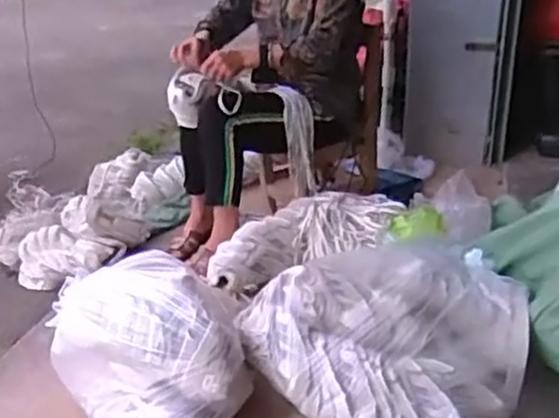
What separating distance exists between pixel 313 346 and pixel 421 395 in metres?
0.216

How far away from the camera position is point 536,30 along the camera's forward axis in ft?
8.589

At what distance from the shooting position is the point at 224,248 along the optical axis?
1.897m

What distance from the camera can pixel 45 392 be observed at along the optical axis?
5.090 ft

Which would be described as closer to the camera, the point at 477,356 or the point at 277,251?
the point at 477,356

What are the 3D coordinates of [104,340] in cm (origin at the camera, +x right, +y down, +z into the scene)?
(-33.8, 25.4, 131.1)

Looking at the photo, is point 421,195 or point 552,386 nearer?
point 552,386

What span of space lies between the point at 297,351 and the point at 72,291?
525 mm

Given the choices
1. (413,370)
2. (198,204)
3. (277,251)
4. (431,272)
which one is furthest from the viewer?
(198,204)

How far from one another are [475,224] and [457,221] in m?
0.252

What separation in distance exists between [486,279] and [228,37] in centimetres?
108.4

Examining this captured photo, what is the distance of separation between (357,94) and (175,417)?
1203 millimetres

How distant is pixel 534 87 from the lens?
2.606 metres

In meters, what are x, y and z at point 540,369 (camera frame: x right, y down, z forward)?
(0.501, 0.310, 1.342)

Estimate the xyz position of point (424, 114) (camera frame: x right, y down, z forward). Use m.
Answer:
(0.517, -0.331, 2.595)

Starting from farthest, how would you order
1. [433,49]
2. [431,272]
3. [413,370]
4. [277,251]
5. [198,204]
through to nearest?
[433,49] > [198,204] > [277,251] > [431,272] > [413,370]

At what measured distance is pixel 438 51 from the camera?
2.496 metres

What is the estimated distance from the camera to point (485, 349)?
4.427 ft

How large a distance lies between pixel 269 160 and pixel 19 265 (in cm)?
88.0

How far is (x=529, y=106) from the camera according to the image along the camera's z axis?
104.03 inches

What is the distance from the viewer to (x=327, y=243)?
1931 mm

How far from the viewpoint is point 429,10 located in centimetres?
245.1

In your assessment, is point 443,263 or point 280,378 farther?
point 443,263
